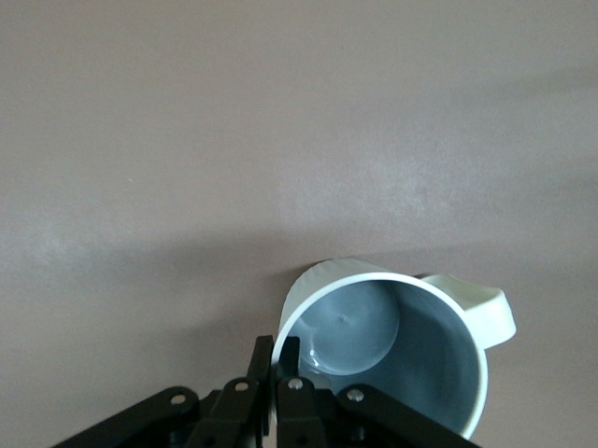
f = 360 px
Input: Estimate depth: the cup at 392,345. Reply in plain English.
Output: About 213 millimeters from the camera.
Input: Camera-to-point 320,257 range? Reply in plain English.
Output: It's 235 millimeters away.
Input: How much distance separates the camera from point 539,326? Reply in plain English.
Output: I'd estimate 230 millimeters.
Input: Give me the depth of point 164,202. Reply in plain English.
Output: Estimated at 238 millimeters.
Input: How far back from the lens is point 151,356? Reply in plain English.
Output: 240 millimeters from the camera.
Input: I want to know how far point 59,35 is from the camera. Reply in plain English.
Output: The camera is 240 millimeters from point 59,35.
Input: camera to point 448,101 distance pls
Reply in plain English.
Output: Maybe 230 millimeters.
Input: How far is point 103,88 from me, looking through this camera? Reply in plain English.
Output: 239 millimeters.
